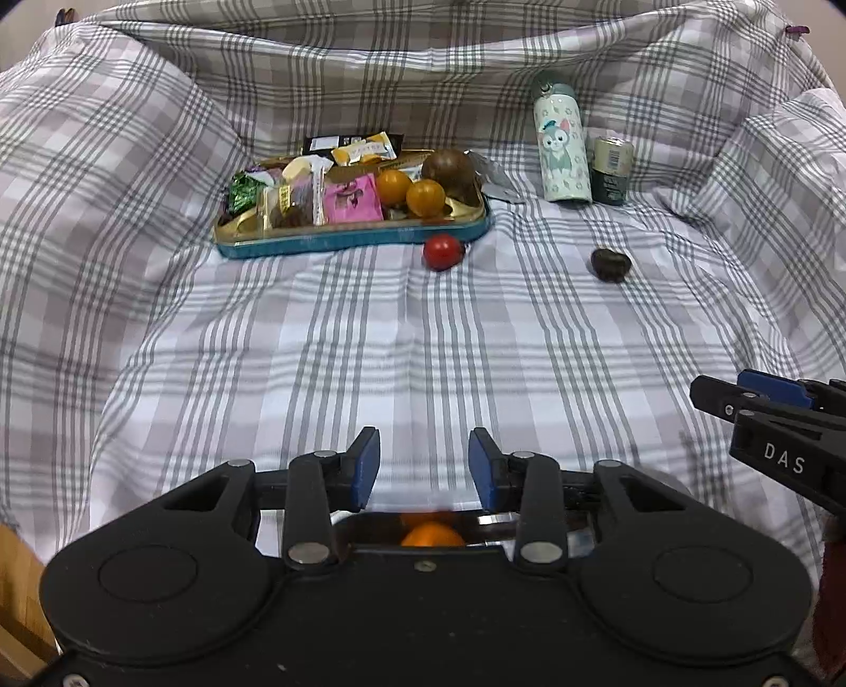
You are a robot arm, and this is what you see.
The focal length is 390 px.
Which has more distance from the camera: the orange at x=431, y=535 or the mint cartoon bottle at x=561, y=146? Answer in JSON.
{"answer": "mint cartoon bottle"}
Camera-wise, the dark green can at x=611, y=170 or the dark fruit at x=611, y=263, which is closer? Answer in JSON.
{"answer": "dark fruit"}
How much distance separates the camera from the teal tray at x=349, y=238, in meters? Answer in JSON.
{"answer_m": 0.387}
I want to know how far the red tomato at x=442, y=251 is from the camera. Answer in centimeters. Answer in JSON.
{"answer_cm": 36.2}
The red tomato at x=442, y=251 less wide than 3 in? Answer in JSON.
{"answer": true}
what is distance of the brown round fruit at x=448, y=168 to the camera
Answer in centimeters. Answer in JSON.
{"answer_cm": 40.4}
